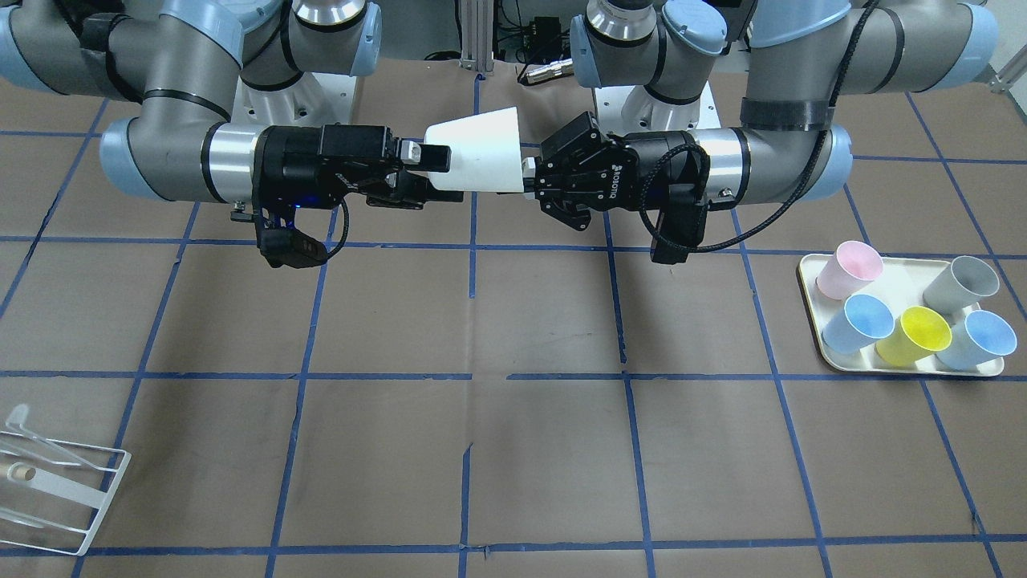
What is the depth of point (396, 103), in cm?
113.9
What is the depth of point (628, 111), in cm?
110.2
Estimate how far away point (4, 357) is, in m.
0.831
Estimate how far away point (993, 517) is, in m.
0.782
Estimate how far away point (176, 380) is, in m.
0.829
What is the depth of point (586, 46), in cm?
91.5
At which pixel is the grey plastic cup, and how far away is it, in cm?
(959, 286), 89.2 cm
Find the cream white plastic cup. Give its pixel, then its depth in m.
(486, 156), 0.481 m
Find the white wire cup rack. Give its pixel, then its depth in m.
(110, 480), 0.746 m
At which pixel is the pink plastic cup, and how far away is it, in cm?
(854, 264), 93.4 cm
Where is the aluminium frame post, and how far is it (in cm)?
(476, 16), 109.2 cm
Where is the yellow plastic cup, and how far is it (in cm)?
(920, 331), 87.4 cm
